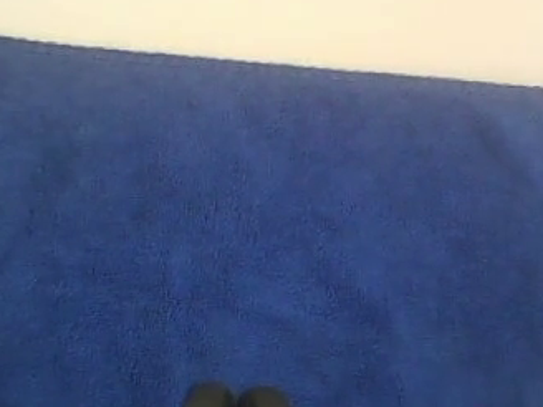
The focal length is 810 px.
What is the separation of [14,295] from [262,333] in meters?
0.065

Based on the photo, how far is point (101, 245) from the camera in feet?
0.703

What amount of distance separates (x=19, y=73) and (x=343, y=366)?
0.122 metres

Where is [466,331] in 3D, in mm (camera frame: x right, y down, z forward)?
(50, 33, 214)

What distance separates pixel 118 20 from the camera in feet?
0.847

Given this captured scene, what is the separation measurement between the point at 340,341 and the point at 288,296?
17mm

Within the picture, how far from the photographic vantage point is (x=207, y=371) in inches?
8.06

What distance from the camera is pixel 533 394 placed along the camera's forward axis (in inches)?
8.26

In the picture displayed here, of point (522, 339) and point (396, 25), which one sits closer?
point (522, 339)

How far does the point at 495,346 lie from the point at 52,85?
140mm

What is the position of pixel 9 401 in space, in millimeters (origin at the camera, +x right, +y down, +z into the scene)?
(-65, 49, 199)

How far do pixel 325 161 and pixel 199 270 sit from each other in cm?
4.7

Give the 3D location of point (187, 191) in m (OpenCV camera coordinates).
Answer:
(-0.023, -0.003, 0.221)

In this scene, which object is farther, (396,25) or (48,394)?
(396,25)

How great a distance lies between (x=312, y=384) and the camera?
206 millimetres

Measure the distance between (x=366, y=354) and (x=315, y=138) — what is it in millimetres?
62

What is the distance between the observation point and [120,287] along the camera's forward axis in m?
0.211

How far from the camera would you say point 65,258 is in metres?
0.212

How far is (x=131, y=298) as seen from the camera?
21.0cm

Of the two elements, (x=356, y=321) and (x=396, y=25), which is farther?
(x=396, y=25)

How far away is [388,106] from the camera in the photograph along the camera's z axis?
235 millimetres
